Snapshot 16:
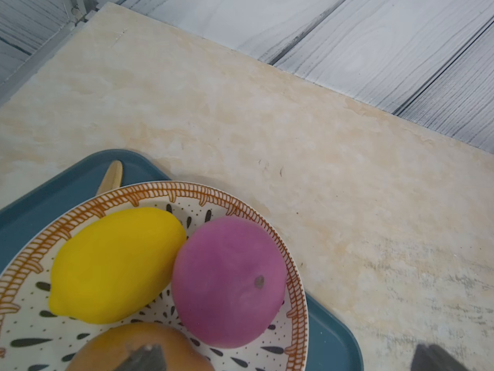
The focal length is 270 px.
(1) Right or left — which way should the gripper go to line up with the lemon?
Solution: Left.
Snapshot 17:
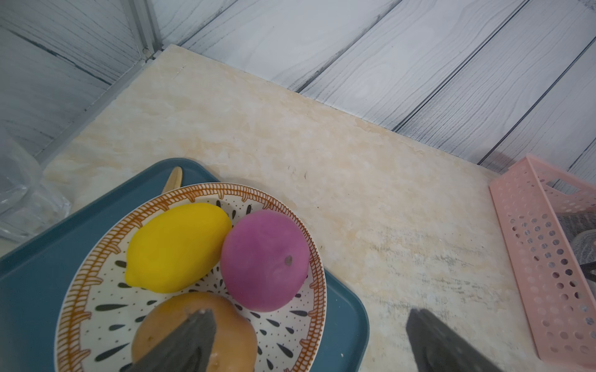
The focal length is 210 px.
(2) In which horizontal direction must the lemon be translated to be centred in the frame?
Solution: Right.
